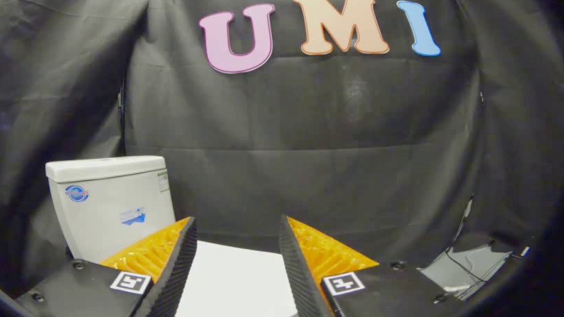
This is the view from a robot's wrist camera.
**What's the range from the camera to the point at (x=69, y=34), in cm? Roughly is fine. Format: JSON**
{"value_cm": 38}

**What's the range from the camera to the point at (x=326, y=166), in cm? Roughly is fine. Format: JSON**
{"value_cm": 78}

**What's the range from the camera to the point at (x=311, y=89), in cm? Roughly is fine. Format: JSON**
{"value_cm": 73}

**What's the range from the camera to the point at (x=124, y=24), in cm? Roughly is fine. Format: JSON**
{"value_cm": 57}

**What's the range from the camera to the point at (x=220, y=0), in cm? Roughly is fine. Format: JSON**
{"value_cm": 67}

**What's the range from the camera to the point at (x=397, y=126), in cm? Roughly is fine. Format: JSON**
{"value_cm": 75}

